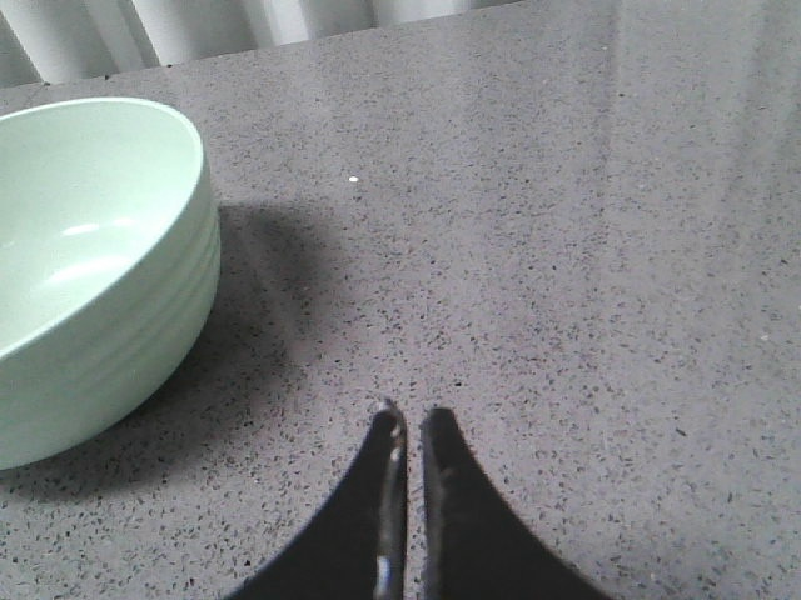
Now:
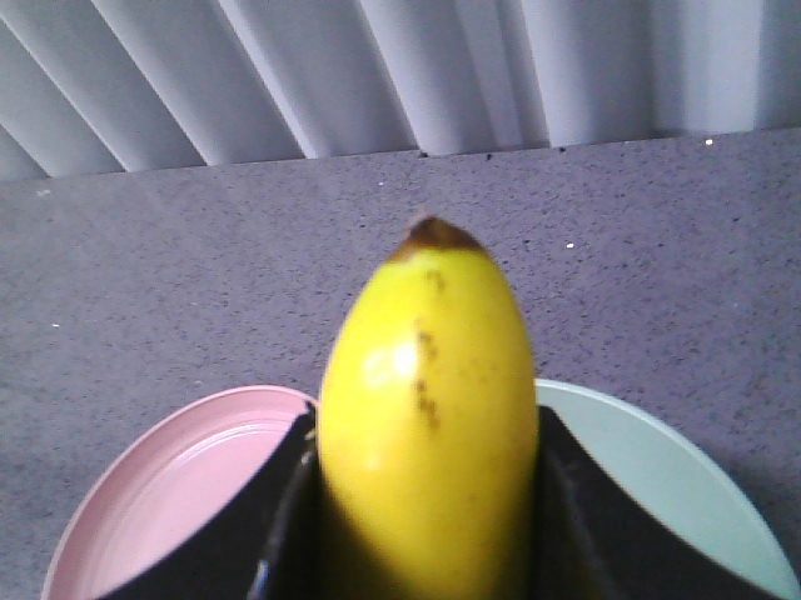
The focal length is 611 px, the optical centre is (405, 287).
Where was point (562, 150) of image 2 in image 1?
[172, 66]
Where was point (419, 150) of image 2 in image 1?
[42, 80]
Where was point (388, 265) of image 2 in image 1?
out of view
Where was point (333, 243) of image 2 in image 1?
out of view
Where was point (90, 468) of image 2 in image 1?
out of view
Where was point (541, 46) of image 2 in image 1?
out of view
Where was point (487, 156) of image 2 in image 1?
[107, 77]
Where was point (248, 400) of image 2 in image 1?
out of view
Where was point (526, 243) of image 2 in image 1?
hidden
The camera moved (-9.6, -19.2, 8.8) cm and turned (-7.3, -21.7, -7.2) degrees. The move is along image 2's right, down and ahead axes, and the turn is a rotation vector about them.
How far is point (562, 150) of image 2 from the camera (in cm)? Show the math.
In image 1: (172, 66)
Lens distortion: small
With the camera's turn undone = (172, 66) rotated by (7.3, 21.7, 7.2) degrees = (441, -24)
Parallax in y = -24 - 150 = -174 px
Pixels from centre = -24 - 287 = -311 px
Depth = (focal length · move down - pixels from centre · move ahead) / parallax = (611 · (-19.2) - (-311) · 8.8) / (-174) = (-11731.2 - (-2736.8)) / (-174) = -8994.4 / (-174) = 51.7 cm
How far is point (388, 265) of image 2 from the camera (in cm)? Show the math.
In image 1: out of view, so can't triangulate
Estimated depth ≈ 10.7 cm
